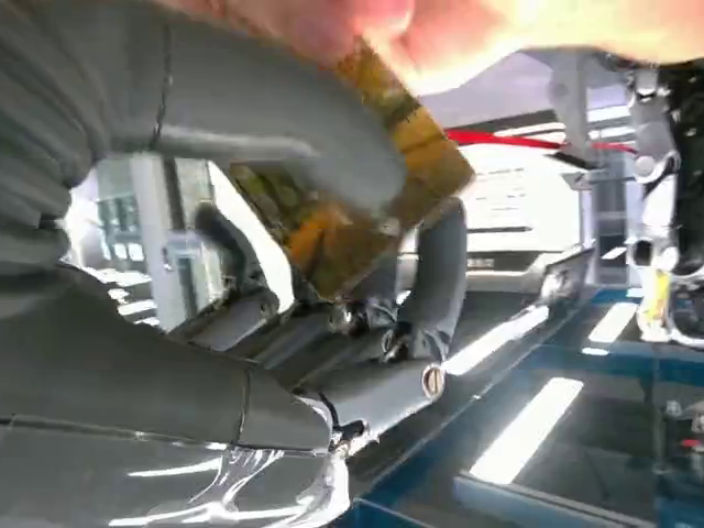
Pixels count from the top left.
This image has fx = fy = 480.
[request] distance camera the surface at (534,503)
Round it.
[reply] approx. 209 cm
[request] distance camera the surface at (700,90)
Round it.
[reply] approx. 141 cm
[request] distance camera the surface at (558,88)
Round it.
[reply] approx. 302 cm
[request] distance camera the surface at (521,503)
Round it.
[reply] approx. 213 cm
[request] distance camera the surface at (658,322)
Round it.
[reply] approx. 158 cm
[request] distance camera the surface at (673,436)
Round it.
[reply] approx. 163 cm
